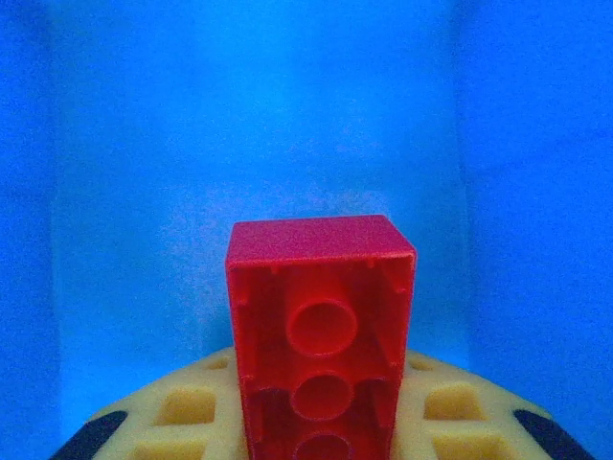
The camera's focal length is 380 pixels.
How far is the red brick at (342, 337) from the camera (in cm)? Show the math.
True size: about 3.0 cm
Edge pixels: (235, 337), (406, 337)
Apparent size = 406 - 235 = 171 px
Depth = focal length * true size / apparent size = 380 * 3.0 / 171 = 6.7 cm
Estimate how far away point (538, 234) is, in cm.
8.6
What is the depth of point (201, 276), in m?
0.11
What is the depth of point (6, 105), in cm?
9.9
